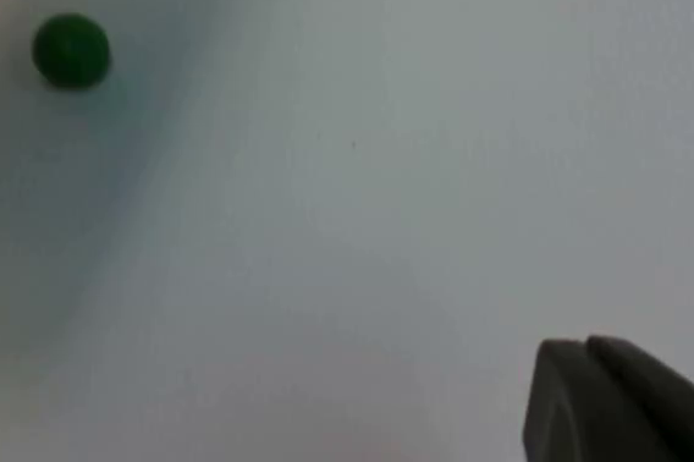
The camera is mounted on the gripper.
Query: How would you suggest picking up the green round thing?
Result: Grip gently from opposite sides
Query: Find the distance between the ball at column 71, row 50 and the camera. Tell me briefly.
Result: The ball at column 71, row 50 is at a depth of 42.6 cm.
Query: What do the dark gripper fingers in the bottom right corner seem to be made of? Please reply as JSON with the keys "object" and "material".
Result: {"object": "gripper fingers", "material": "probably plastic or rubber"}
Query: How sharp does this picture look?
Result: Soft and a bit blurry
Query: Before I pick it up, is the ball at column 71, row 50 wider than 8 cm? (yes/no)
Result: No
